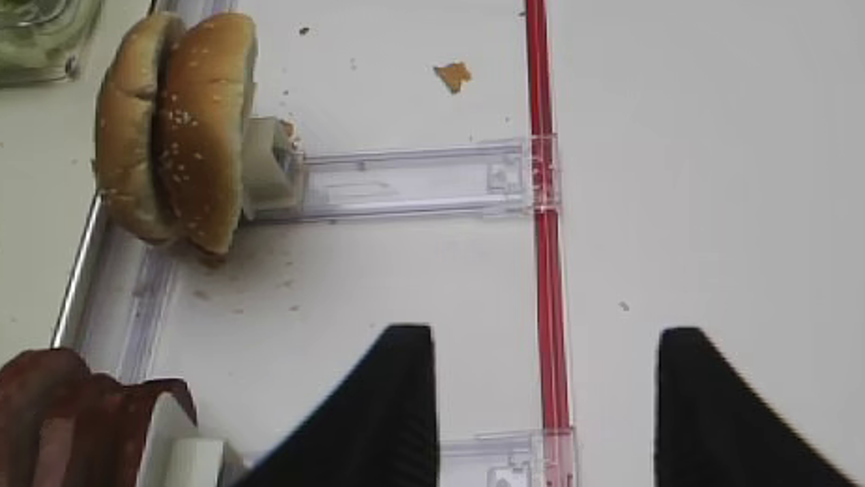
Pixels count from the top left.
Q1. Q: in the end effector's frame, how should the end effector translate to align with the patties at 58,463?
a: 14 cm right and 11 cm up
b: 14 cm left and 11 cm up
c: 14 cm right and 11 cm down
d: 14 cm left and 11 cm down
A1. d

Q2. To get my fingers lined up with the crumb at 454,72, which way and how far do I move sideways?
a: 4 cm right
b: 4 cm left
A2. b

Q3. camera to the patties at 58,463 distance pls
a: 27 cm
b: 55 cm
A3. a

Q4. Along the gripper's forward direction, how far do the fingertips have left to the crumb at 454,72?
a: 23 cm
b: 33 cm
A4. b

